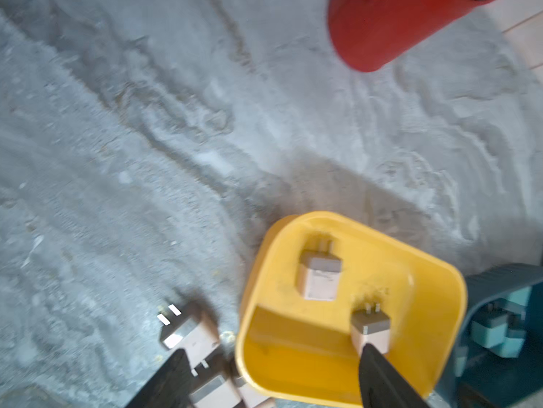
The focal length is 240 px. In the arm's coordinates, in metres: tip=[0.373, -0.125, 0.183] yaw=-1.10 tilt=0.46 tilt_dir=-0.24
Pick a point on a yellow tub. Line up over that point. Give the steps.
Yellow tub: at (296, 356)
Spot straight below the gripper: (225, 248)
Error right in the picture ≈ 0.076 m
Error up in the picture ≈ -0.123 m
Picture right, in the arm's axes = (cos(yaw), sin(yaw)) = (cos(-1.10), sin(-1.10)) = (0.454, -0.891)
Picture up, in the arm's axes = (-sin(yaw), cos(yaw)) = (0.891, 0.454)
Move = error right * picture right + error up * picture up = 0.076 * (0.454, -0.891) + (-0.123) * (0.891, 0.454) = (-0.075, -0.124) m
Goal = tip + move = (0.373, -0.125) + (-0.075, -0.124) = (0.298, -0.249) m
Distance to move = sqrt((-0.075)^2 + (-0.124)^2) = 0.145 m
Lined up already (within 0.02 m)? 0.145 >= 0.02, so no
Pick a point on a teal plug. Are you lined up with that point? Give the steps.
Teal plug: at (489, 320)
Spot straight below the gripper: (225, 248)
Error right in the picture ≈ 0.364 m
Error up in the picture ≈ -0.118 m
Picture right, in the arm's axes = (cos(yaw), sin(yaw)) = (cos(-1.10), sin(-1.10)) = (0.454, -0.891)
Picture up, in the arm's axes = (-sin(yaw), cos(yaw)) = (0.891, 0.454)
Move = error right * picture right + error up * picture up = 0.364 * (0.454, -0.891) + (-0.118) * (0.891, 0.454) = (0.060, -0.378) m
Goal = tip + move = (0.373, -0.125) + (0.060, -0.378) = (0.433, -0.503) m
Distance to move = sqrt(0.060^2 + (-0.378)^2) = 0.383 m
Lined up (within 0.02 m)? 0.383 >= 0.02, so no
